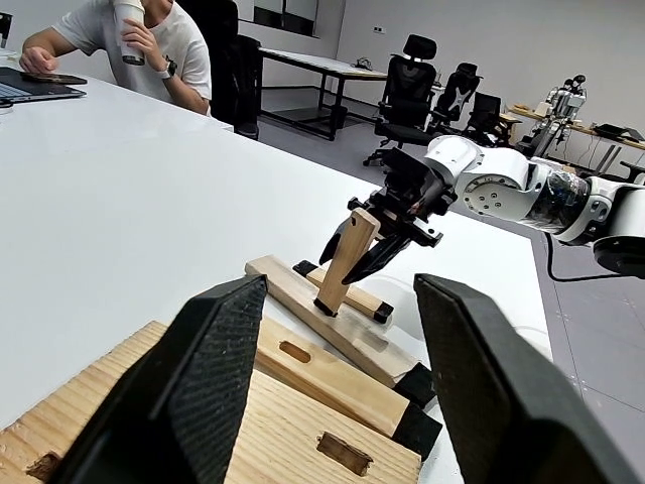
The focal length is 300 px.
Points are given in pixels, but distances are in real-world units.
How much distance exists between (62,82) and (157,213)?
70.4 cm

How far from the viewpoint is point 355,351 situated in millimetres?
282

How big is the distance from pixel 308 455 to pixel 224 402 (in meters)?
0.15

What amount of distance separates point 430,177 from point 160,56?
3.470ft

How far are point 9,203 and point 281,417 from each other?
396mm

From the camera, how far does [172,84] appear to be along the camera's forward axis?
3.209ft

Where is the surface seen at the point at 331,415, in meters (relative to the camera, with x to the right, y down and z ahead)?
(-0.001, 0.108, 0.214)

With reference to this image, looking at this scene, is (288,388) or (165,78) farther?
(165,78)

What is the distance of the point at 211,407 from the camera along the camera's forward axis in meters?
0.06

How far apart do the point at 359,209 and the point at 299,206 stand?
0.824 ft

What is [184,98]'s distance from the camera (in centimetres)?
100.4

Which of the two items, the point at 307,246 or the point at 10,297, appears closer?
the point at 10,297

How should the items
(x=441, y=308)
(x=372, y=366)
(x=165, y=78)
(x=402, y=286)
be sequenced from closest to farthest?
(x=441, y=308) < (x=372, y=366) < (x=402, y=286) < (x=165, y=78)

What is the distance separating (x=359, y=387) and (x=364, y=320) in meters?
0.09

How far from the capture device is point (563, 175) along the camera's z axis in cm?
30.5

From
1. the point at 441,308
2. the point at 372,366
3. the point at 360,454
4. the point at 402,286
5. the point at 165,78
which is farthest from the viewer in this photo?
the point at 165,78

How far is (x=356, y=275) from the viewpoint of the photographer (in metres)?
0.28

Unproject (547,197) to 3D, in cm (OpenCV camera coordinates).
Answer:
(21.2, -6.4, 30.2)

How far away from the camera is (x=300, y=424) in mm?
204

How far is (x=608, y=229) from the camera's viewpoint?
0.29 metres

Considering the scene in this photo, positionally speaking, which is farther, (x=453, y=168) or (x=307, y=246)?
(x=307, y=246)

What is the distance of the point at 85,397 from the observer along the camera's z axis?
18.3cm

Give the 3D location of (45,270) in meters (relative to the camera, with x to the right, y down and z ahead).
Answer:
(-0.265, 0.008, 0.282)
